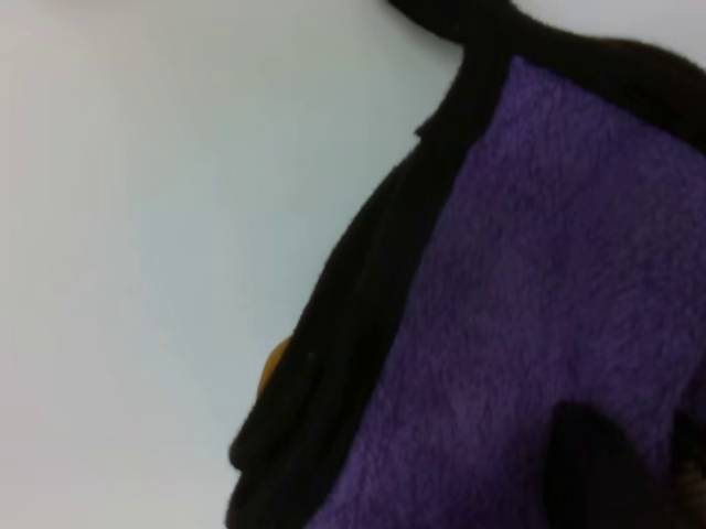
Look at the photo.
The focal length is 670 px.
Depth to the spot at pixel 89,419, please.
Options: 13.9 cm | 63.1 cm | 29.6 cm

13.9 cm

Depth estimate for the spot at pixel 49,465, please.
Options: 13.9 cm | 29.3 cm | 3.2 cm | 6.6 cm

13.9 cm

How far into the scene is the spot at pixel 57,287, counting from the camera?
Options: 25.6 cm | 14.0 cm

14.0 cm

Who is nearer to the camera, the spot at pixel 116,391 or the spot at pixel 693,459?
Options: the spot at pixel 116,391 | the spot at pixel 693,459

the spot at pixel 693,459

How far away from the viewer does the spot at pixel 692,438 sit?
Options: 2.3 cm | 24.1 cm | 5.0 cm | 11.0 cm

11.0 cm

